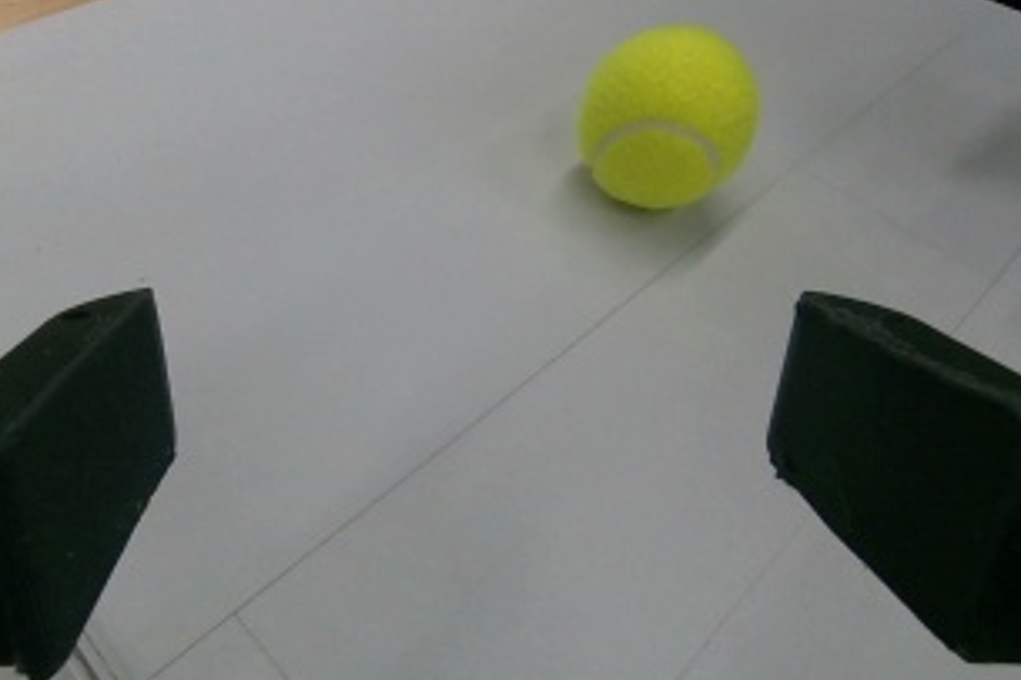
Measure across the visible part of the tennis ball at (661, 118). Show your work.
Real size: about 6.3 cm
Opposite edges: (580, 118), (758, 118)
Apparent size = 758 - 580 = 178 px
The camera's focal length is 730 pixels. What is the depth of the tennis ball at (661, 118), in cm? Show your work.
Distance from the camera = focal length * real size / apparent size = 730 * 6.3 / 178 = 25.8 cm
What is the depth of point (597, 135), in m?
0.272
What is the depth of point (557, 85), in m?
0.348
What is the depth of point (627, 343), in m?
0.258
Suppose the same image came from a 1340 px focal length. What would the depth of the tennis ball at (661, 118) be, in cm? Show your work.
Distance from the camera = focal length * real size / apparent size = 1340 * 6.3 / 178 = 47.4 cm
